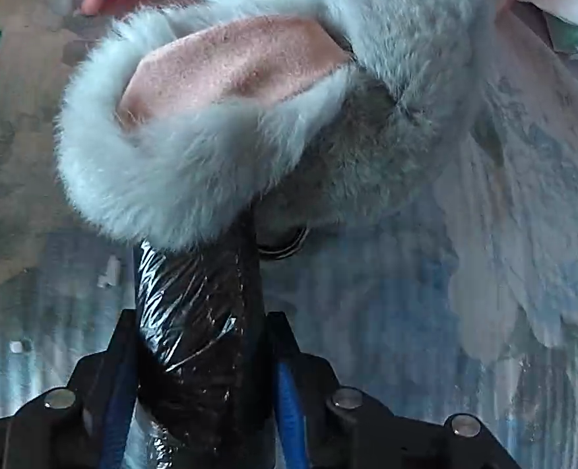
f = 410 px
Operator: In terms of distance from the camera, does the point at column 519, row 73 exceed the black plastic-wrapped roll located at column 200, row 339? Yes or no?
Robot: yes
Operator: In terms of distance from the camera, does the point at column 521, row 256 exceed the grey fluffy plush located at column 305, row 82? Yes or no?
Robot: yes
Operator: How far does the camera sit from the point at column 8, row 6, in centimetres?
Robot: Roughly 16.2 cm from the viewpoint.
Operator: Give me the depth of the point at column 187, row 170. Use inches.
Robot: Somewhere near 3.5 in.
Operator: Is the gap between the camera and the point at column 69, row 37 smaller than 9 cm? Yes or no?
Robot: no
